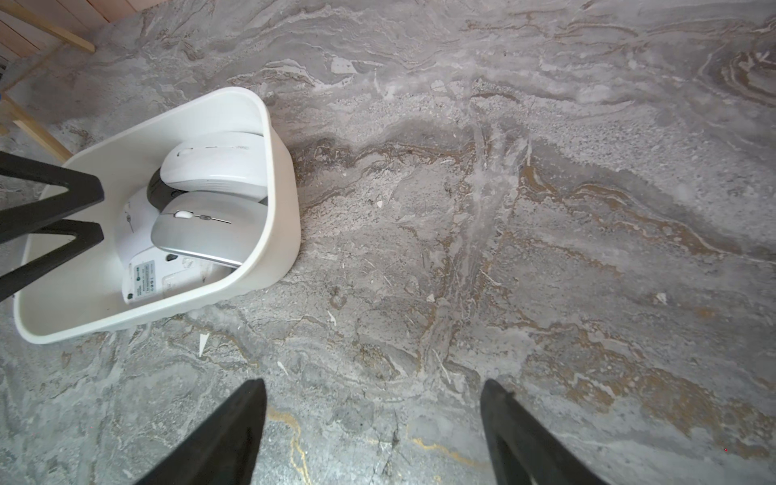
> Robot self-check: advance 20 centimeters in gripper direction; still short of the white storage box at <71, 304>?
no
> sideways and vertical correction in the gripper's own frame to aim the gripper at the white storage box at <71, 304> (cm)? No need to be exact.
left: 28 / down: 8
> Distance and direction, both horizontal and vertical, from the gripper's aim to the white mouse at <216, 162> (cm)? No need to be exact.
left: 14 / up: 4
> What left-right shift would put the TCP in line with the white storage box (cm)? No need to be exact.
left: 28
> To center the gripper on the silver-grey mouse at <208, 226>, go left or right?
left
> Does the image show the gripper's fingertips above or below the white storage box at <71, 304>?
below
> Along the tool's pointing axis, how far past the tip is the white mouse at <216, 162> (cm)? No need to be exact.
18
